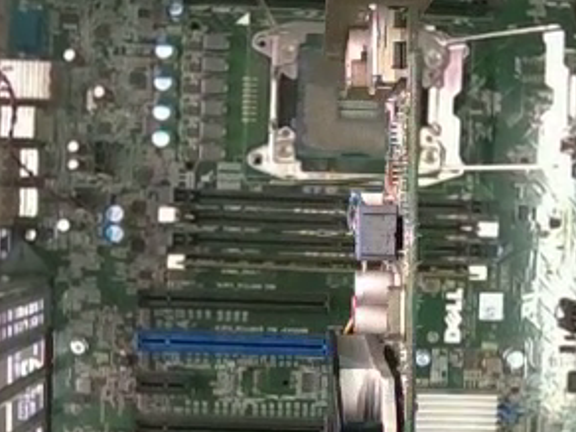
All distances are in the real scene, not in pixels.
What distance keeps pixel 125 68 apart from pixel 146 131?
0.103 ft

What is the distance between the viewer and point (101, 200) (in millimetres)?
374

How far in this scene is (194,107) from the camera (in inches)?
14.68

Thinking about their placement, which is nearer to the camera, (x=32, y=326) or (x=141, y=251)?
(x=32, y=326)

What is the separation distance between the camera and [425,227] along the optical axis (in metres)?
0.37

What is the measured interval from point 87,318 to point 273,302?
0.09m

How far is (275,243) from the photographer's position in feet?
1.22

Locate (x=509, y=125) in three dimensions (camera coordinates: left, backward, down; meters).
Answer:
(-0.107, -0.369, -0.044)

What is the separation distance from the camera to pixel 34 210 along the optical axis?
0.36 metres

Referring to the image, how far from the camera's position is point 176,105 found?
37.3 cm

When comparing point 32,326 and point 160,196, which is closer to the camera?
point 32,326

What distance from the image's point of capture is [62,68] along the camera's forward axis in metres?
0.37

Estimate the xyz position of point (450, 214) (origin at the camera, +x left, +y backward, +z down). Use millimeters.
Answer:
(-78, -368, -1)

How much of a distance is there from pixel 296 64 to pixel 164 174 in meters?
0.08

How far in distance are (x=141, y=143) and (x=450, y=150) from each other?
14.6cm

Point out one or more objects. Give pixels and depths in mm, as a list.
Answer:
- gpu (371, 427): 133 mm

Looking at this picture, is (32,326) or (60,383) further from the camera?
(60,383)

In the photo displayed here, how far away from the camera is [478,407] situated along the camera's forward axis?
0.37 m
